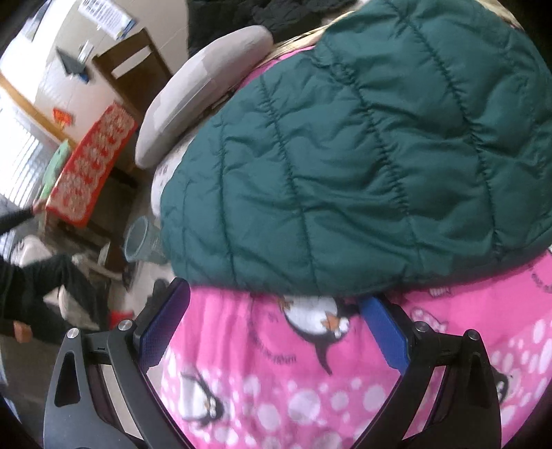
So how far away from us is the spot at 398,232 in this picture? Depth: 8.0 cm.
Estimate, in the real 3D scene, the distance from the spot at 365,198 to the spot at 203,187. About 10.4 cm.
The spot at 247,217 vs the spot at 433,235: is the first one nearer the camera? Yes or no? no
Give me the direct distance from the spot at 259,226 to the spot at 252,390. Just about 9.8 cm.
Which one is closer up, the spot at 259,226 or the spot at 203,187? The spot at 259,226 is closest.
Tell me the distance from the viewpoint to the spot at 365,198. About 8.7 cm.
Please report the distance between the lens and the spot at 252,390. Around 9.9 cm.
